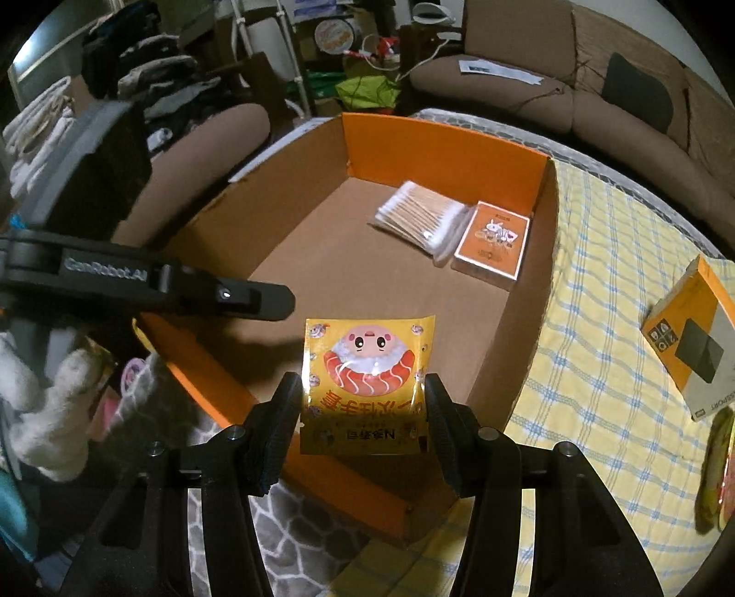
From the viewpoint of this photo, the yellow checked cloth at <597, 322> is 19.0 cm away.
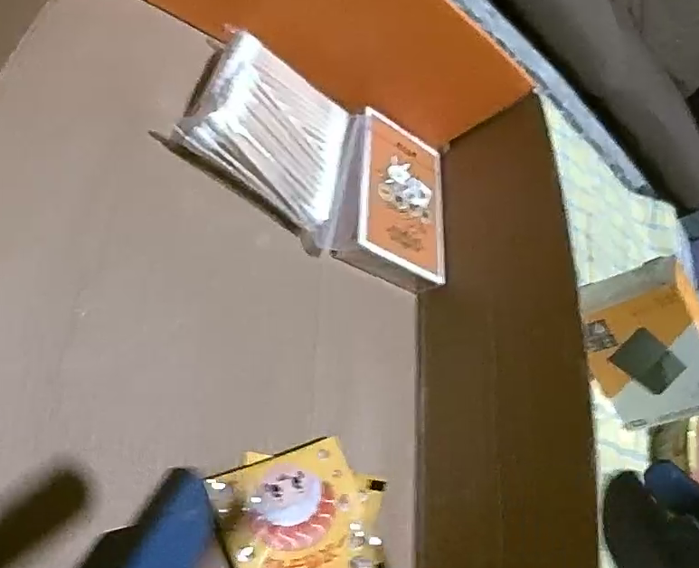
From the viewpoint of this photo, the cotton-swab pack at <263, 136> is 22.7 cm away.
